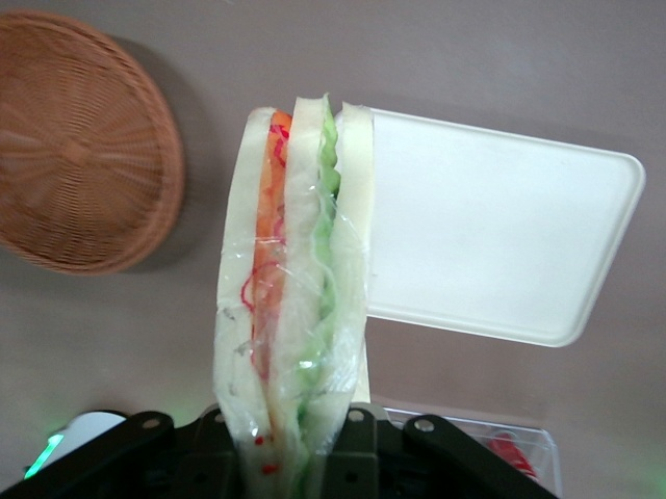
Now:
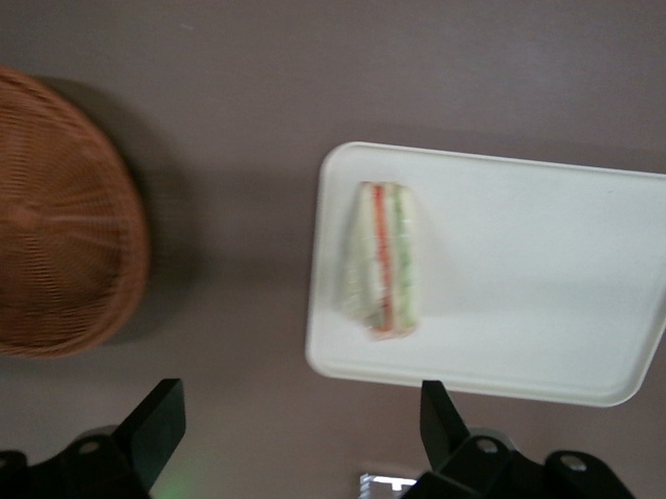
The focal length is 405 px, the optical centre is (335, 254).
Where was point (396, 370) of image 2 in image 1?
[383, 307]
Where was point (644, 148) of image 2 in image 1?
[591, 128]
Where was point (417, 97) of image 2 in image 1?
[414, 73]
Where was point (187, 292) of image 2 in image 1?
[209, 229]
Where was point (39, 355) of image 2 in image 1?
[80, 271]
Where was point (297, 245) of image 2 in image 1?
hidden
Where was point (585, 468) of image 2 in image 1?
on the gripper
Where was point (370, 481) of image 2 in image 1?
hidden
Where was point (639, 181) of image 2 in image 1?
[586, 155]
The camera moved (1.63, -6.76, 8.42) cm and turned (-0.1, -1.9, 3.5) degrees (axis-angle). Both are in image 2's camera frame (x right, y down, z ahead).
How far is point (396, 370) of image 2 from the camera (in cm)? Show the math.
In image 1: (383, 307)
Lens distortion: small
With the camera's turn undone = (383, 307) rotated by (0.1, 1.9, -3.5) degrees = (400, 303)
Parallax in y = 303 − 370 = -67 px
Pixels from centre = 303 − 254 = 49 px
Depth = (focal length × move down − pixels from centre × move ahead) ÷ parallax = (405 × (-6.76) − 49 × 8.42) ÷ (-67) = (-2737.8 − 412.58) ÷ (-67) = -3150.38 ÷ (-67) = 47.0 cm
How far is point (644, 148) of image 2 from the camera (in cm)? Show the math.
In image 1: (591, 128)
Lens distortion: small
With the camera's turn undone = (591, 128) rotated by (0.1, 1.9, -3.5) degrees = (602, 108)
Parallax in x = 602 − 644 = -42 px
Pixels from centre = 602 − 335 = 267 px
Depth = (focal length × move right − pixels from centre × move ahead) ÷ parallax = (405 × 1.63 − 267 × 8.42) ÷ (-42) = (660.15 − 2248.14) ÷ (-42) = -1587.99 ÷ (-42) = 37.8 cm
